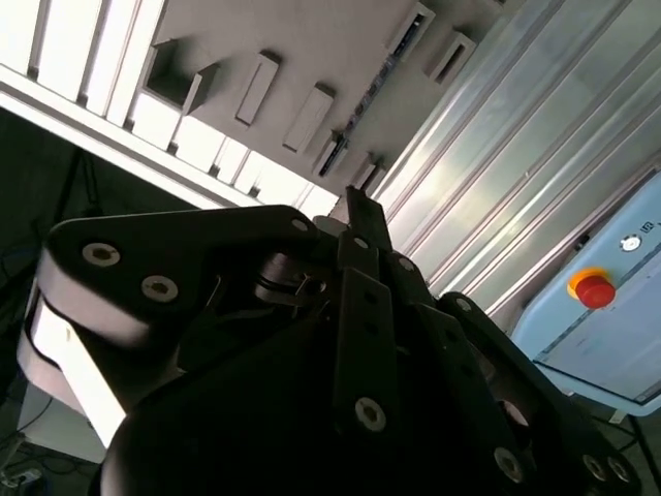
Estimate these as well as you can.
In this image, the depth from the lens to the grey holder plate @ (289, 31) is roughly 0.30 meters.
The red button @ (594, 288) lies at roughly 0.35 meters from the camera.
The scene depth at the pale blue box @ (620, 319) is 0.40 meters.
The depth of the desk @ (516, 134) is 0.34 meters.
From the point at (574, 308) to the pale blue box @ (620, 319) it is 0.05 meters.
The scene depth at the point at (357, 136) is 0.34 meters.
